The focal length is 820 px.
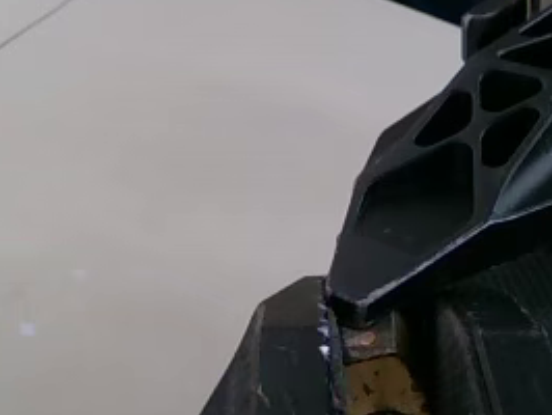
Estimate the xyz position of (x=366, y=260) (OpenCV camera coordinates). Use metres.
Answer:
(0.010, 0.006, 0.089)

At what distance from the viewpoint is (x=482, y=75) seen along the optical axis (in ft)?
0.347

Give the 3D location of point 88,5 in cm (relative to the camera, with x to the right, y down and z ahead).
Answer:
(-10.6, -11.5, 47.2)

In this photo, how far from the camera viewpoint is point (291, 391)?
7.0 cm

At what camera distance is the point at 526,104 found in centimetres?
9.6

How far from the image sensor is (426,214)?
92mm

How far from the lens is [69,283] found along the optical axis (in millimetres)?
283

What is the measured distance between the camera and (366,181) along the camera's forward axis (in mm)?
97

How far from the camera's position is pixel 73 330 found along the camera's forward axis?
0.871ft

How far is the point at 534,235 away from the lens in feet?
0.300

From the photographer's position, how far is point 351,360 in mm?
87

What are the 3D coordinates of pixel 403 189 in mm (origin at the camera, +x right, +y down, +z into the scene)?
(15, -2, 96)
